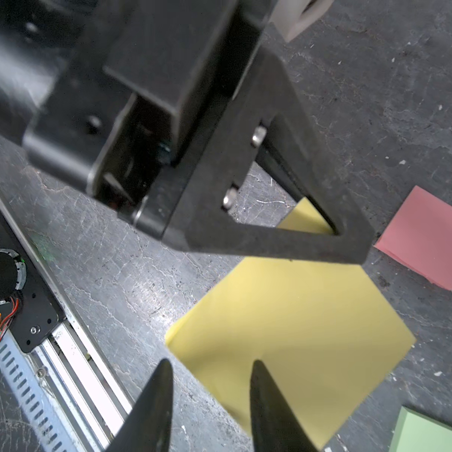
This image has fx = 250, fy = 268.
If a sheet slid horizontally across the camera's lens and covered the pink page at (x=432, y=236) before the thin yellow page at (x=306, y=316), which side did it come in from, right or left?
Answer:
right
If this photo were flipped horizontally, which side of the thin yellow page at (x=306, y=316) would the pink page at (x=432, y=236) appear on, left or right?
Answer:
left
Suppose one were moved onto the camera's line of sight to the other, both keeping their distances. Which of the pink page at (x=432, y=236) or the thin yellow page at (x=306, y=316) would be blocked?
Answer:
the pink page
